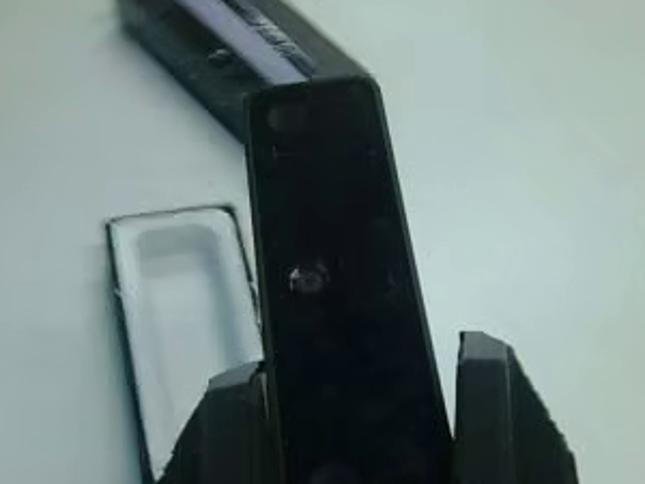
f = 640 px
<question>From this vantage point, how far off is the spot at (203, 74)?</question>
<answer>292 millimetres.</answer>
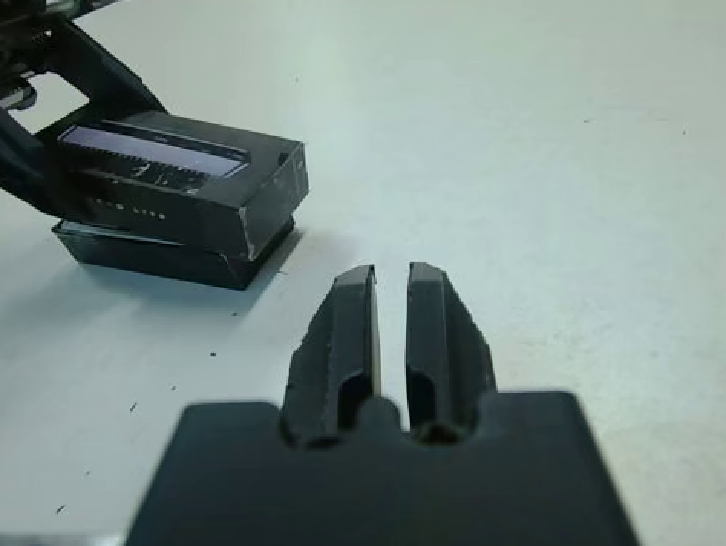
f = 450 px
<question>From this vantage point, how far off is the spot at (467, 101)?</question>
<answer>299 millimetres.</answer>
